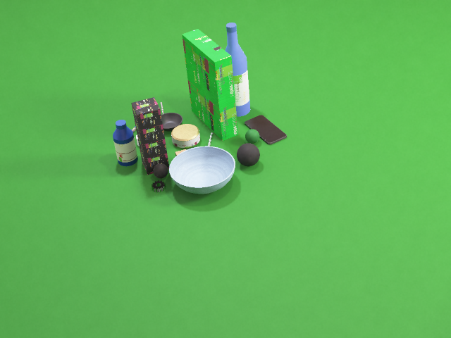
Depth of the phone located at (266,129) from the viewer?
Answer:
245cm
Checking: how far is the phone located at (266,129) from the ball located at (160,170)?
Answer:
37cm
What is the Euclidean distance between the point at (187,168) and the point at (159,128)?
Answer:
15cm
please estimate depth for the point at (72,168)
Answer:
239cm
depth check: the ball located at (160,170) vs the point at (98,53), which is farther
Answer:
The point at (98,53)
